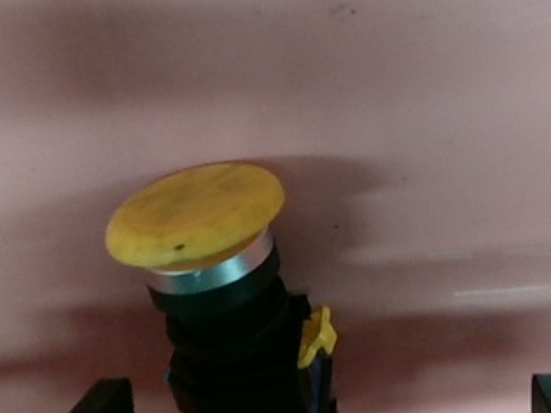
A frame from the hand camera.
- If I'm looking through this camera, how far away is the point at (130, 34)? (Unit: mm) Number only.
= 166
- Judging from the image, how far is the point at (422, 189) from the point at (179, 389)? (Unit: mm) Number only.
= 76
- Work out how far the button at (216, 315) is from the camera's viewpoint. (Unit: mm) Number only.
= 160
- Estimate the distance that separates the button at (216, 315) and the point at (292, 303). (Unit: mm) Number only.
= 25
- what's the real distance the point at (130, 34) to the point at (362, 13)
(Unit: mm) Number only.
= 56
